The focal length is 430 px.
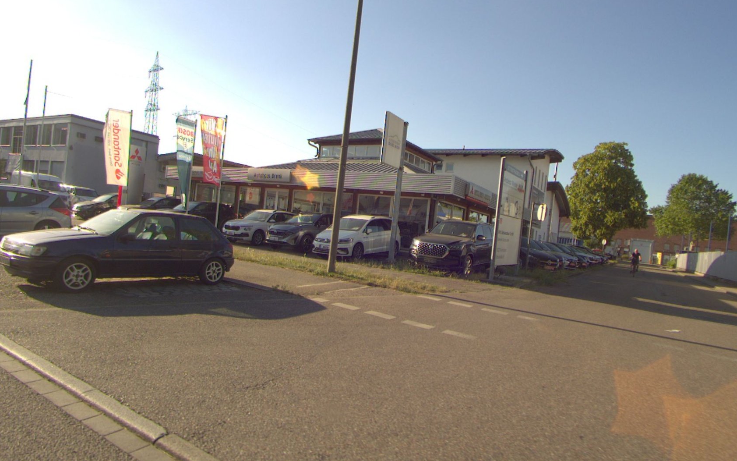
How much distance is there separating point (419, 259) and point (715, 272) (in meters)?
37.1

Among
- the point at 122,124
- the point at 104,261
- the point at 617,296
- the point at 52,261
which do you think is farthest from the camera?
the point at 122,124

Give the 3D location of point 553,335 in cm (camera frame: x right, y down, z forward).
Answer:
(305, 166, 710)

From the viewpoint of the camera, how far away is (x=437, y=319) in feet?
24.1

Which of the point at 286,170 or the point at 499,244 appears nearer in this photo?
the point at 499,244

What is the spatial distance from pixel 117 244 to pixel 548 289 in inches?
464

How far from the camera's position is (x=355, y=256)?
618 inches

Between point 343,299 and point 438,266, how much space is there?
5828 millimetres

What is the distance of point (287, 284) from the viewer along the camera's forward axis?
28.3 feet

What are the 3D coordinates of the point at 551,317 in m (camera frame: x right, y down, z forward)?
(3.65, 1.67, 8.58)

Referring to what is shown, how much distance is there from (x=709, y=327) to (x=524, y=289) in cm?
416

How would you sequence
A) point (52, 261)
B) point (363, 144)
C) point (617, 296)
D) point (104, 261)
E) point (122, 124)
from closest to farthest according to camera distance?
point (52, 261)
point (104, 261)
point (617, 296)
point (122, 124)
point (363, 144)

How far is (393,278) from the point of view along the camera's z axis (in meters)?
11.9

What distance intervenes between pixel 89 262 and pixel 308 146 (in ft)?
76.2

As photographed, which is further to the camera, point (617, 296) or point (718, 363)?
point (617, 296)

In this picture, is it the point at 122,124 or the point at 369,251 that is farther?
the point at 122,124

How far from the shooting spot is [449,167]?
37.7m

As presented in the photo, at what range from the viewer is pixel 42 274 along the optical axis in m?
6.24

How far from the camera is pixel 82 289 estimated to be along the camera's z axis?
658cm

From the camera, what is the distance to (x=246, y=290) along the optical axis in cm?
850

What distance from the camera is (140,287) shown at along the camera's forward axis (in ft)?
25.5

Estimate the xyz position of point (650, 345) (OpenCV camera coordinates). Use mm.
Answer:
(4604, 1810, 7034)

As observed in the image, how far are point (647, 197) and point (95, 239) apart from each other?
6324 centimetres
